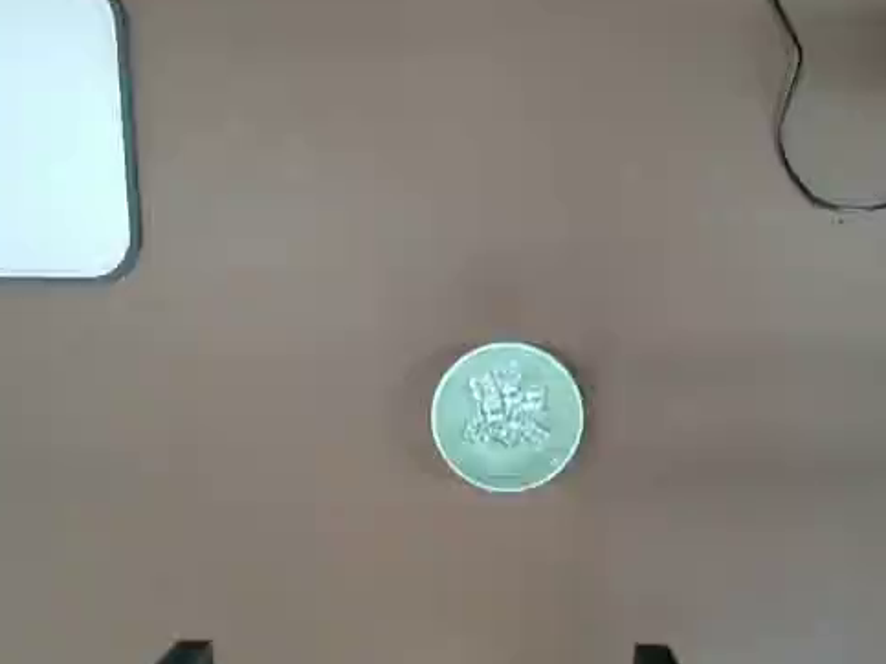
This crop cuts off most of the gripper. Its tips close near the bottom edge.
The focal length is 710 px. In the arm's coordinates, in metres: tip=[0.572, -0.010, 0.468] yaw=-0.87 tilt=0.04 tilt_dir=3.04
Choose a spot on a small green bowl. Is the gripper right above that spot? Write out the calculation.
Small green bowl: pixel (507, 419)
Where the gripper would land: (480, 402)
Offset right in the image ≈ 0.022 m
Offset up in the image ≈ -0.013 m
Image right, in the arm's axes = (cos(yaw), sin(yaw)) = (cos(-0.87), sin(-0.87)) = (0.645, -0.764)
Image up, in the arm's axes = (-sin(yaw), cos(yaw)) = (0.764, 0.645)
Move = offset right × image right + offset up × image up = 0.022 × (0.645, -0.764) + (-0.013) × (0.764, 0.645) = (0.004, -0.025) m
New position = tip + move = (0.572, -0.010) + (0.004, -0.025) = (0.576, -0.035) m
Distance to move = √(0.004² + (-0.025)²) = 0.025 m
Lined up (within 0.02 m)? 0.025 ≥ 0.02, so no
